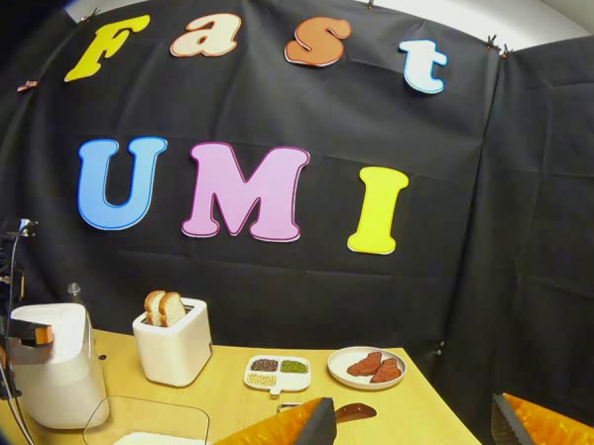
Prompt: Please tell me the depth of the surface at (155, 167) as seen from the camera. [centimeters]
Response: 90.8 cm

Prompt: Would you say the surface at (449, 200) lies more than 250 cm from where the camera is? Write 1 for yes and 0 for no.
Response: 0

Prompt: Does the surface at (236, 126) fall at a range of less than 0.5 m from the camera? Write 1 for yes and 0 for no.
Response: 0

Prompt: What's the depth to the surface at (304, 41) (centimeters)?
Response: 92.5 cm

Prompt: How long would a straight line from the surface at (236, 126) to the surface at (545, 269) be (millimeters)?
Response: 1035 mm

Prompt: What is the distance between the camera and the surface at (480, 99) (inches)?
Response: 39.2 in

